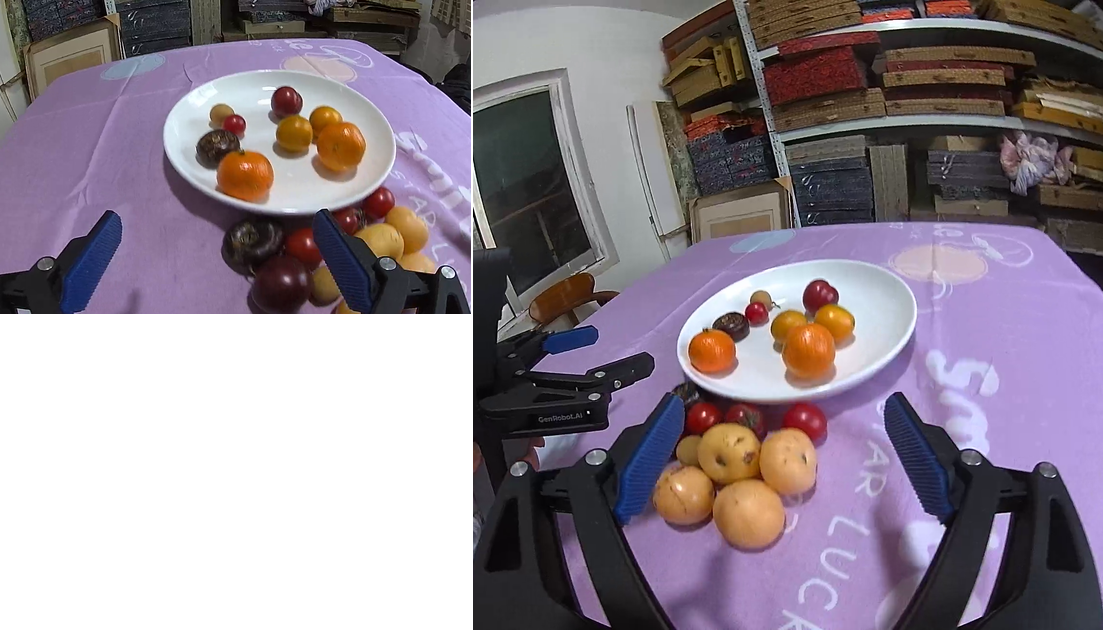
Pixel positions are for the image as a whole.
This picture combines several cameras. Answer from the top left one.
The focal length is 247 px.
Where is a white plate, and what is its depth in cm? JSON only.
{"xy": [297, 180], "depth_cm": 22.6}
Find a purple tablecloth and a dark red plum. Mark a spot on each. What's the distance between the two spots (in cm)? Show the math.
Purple tablecloth: at (137, 151), depth: about 29.2 cm
Dark red plum: at (286, 101), depth: about 28.2 cm
Difference across the image: about 19.0 cm
Depth difference = 29.2 - 28.2 = 1.0 cm
Distance = sqrt(difference across the image^2 + depth difference^2) = sqrt(19.0^2 + 1.0^2) = 19.0 cm
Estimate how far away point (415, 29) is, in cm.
118.7
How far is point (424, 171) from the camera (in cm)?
21.4
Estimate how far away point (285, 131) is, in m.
0.239
